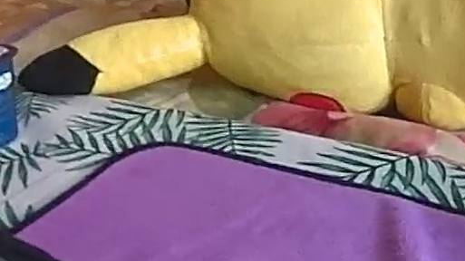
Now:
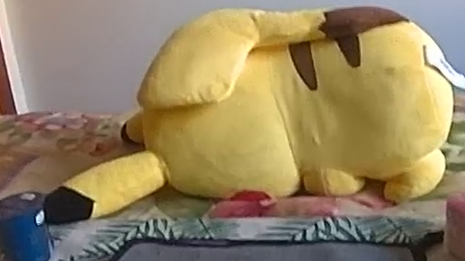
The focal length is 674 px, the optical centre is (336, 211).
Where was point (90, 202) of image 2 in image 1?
[94, 72]
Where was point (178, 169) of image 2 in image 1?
[223, 45]
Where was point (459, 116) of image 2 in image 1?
out of view
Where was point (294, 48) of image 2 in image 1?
out of view
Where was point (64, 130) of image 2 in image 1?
out of view
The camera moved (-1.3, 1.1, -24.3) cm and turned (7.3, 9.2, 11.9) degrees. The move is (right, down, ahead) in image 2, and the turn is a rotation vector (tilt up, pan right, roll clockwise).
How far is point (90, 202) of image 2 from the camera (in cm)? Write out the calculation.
Match in image 1: (94, 72)
Lens distortion: too large to triangulate
Depth by eye ≈ 73.6 cm
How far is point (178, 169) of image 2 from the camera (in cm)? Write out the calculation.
Match in image 1: (223, 45)
Lens distortion: small
Corrected for the turn = (223, 45) rotated by (-7.3, -9.2, -11.9) degrees = (88, 167)
Disparity in x = 88 - 178 = -90 px
Pixels from centre = 88 - 336 = -248 px
Depth = (focal length * move right - pixels from centre * move ahead) / disparity = (674 * (-1.3) - (-248) * (-24.3)) / (-90) = (-876.2 - 6026.4) / (-90) = -6902.6 / (-90) = 76.7 cm
